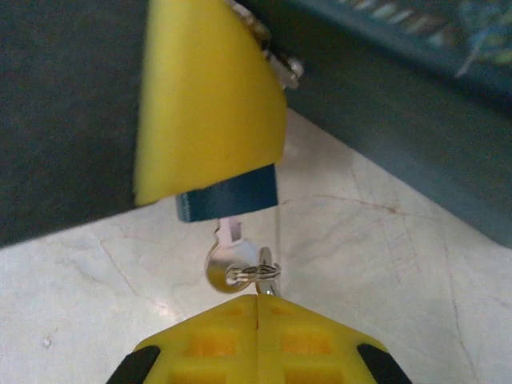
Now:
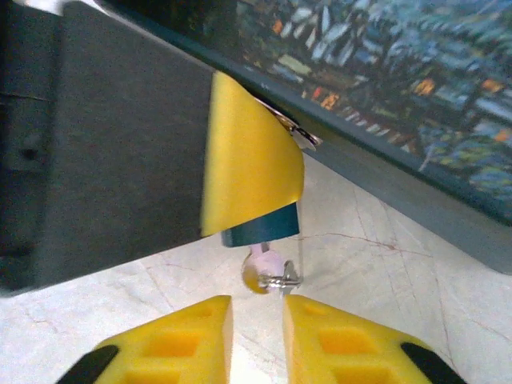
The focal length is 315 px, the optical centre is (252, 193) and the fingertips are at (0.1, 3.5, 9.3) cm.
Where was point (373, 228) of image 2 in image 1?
[370, 188]
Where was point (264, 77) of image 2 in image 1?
out of view
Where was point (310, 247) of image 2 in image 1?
[293, 212]
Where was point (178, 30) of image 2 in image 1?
out of view
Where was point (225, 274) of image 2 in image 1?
[192, 245]
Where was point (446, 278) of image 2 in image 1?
[456, 247]
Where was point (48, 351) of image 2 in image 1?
out of view
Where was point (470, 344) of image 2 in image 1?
[484, 323]
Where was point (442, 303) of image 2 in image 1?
[451, 275]
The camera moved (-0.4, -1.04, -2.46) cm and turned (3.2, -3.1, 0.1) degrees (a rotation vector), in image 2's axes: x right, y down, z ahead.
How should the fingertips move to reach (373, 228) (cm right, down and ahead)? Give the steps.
Match in image 1: (370, 188)
Lens distortion: small
With the camera's turn undone = (370, 188) rotated by (-3.2, 3.1, -0.1) degrees = (390, 205)
Disparity in y = 205 - 228 = -23 px
Pixels from centre = 205 - 193 = 12 px
Depth = (focal length * move down - pixels from centre * move ahead) / disparity = (315 * (-1.04) - 12 * (-2.46)) / (-23) = (-327.6 - (-29.52)) / (-23) = -298.08 / (-23) = 13.0 cm
Right of the camera = (x - centre x) * depth / focal length = (373 - 252) * 13.0 / 315 = 5.0 cm
Down from the camera = (y - centre y) * depth / focal length = (228 - 193) * 13.0 / 315 = 1.4 cm
From the fingertips = (right, down, depth) - fingertips = (5.0, 1.4, 13.0) - (0.1, 3.5, 9.3) = (4.9, -2.1, 3.7) cm
Is that point where the fingertips would close? no
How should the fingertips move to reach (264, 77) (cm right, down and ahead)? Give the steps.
Match in image 1: out of view, so can't triangulate
Depth ≈ 7.5 cm
Right of the camera = (x - centre x) * depth / focal length = (264 - 252) * 7.5 / 315 = 0.3 cm
Down from the camera = (y - centre y) * depth / focal length = (77 - 193) * 7.5 / 315 = -2.8 cm
From the fingertips = (right, down, depth) - fingertips = (0.3, -2.8, 7.5) - (0.1, 3.5, 9.3) = (0.2, -6.3, -1.8) cm
Is that point where the fingertips would close? no
